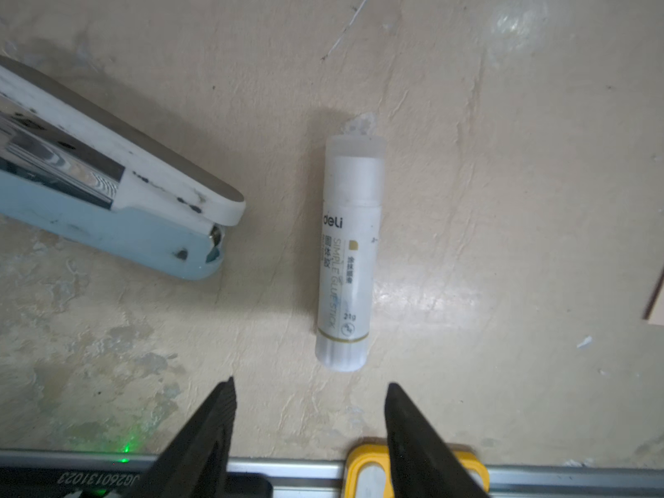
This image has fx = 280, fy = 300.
1. Suppose this photo were printed on window glass so it reads correctly from indoors. Seen from indoors, is the pale blue stapler at (89, 185) to the right or left of the white glue stick at (347, 254)?
left
2. Rotate the picture so its right edge becomes the top. Is the pale blue stapler at (89, 185) now above or below the white glue stick at (347, 254)?
below
